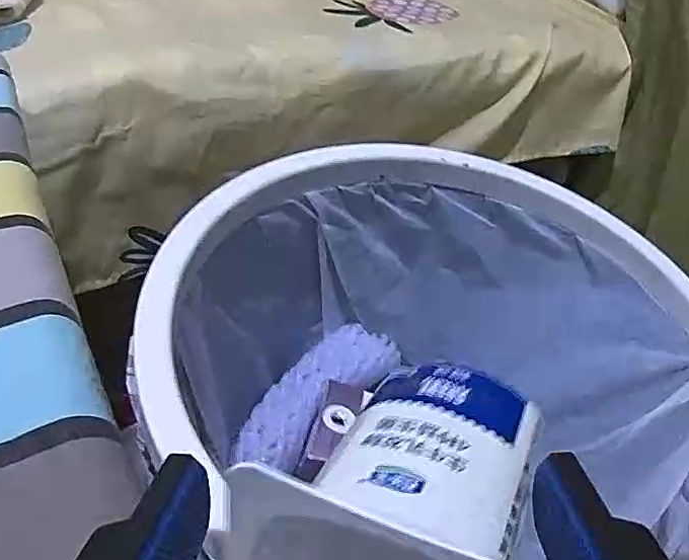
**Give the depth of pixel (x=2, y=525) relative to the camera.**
137 mm

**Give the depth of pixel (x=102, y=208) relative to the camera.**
521 mm

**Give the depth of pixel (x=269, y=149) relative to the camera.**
580 mm

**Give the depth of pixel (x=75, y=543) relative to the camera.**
139 mm

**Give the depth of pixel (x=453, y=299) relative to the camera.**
334 mm

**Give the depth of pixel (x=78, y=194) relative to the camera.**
501 mm

